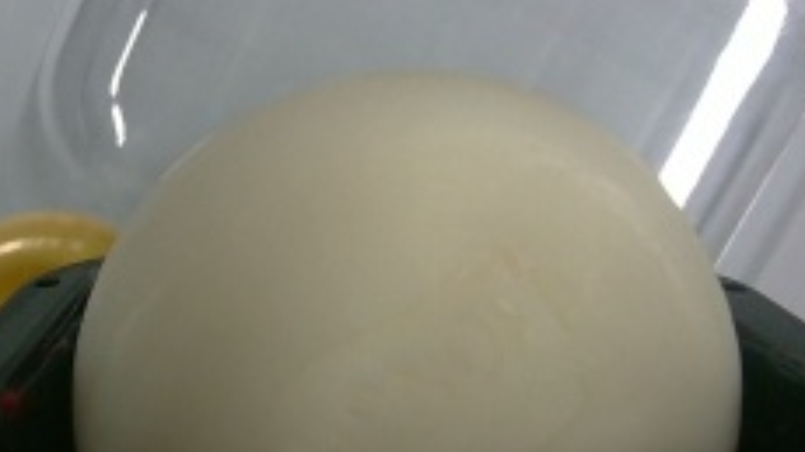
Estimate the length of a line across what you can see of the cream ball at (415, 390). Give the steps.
Actual span ≈ 6.4 cm
Edge pixels: (78, 390), (736, 390)
Span in the image = 736 − 78 = 658 px
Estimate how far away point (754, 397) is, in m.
0.077
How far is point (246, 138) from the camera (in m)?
0.073
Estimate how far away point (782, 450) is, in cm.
7.2
